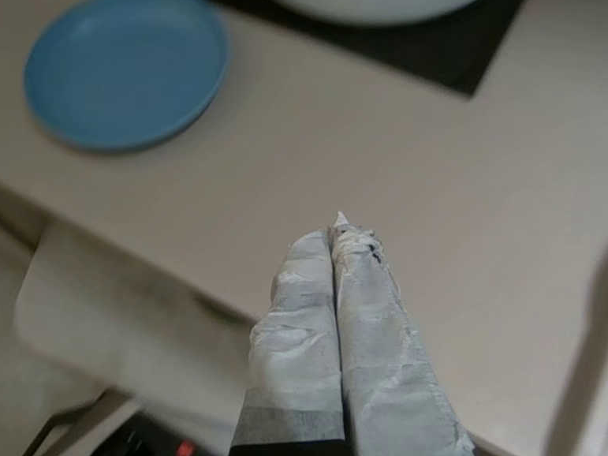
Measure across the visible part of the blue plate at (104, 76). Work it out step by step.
Physical size ~ 18.3 cm
Endpoints: (27, 102), (225, 36)
Size in pixels = sqrt((225 - 27)**2 + (102 - 36)**2) = 209 px
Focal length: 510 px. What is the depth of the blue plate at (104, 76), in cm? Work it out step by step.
Distance from the camera = focal length * physical size / size in pixels = 510 * 18.3 / 209 = 44.7 cm
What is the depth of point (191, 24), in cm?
46.9
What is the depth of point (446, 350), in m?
0.355
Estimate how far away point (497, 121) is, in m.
0.416
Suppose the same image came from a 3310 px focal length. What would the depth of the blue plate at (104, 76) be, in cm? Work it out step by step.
Distance from the camera = focal length * physical size / size in pixels = 3310 * 18.3 / 209 = 289.8 cm
